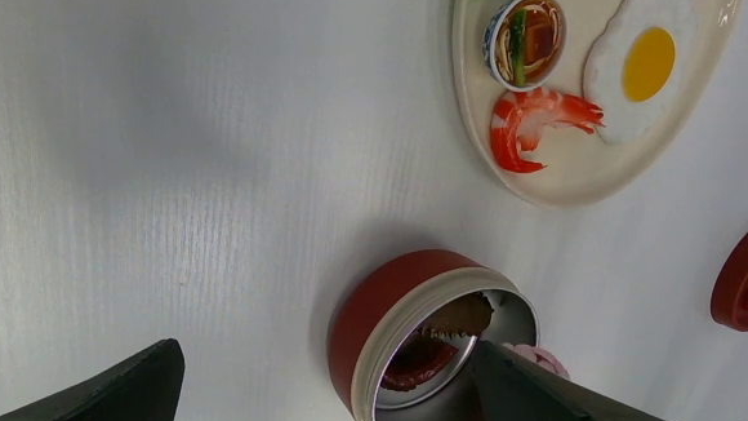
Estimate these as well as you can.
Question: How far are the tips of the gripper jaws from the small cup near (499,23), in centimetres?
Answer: about 17.3 cm

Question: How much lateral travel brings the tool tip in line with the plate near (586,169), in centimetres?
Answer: right 15.7 cm

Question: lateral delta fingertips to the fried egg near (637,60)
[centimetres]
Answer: right 17.2 cm

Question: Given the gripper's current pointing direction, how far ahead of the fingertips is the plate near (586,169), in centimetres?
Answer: about 17.9 cm

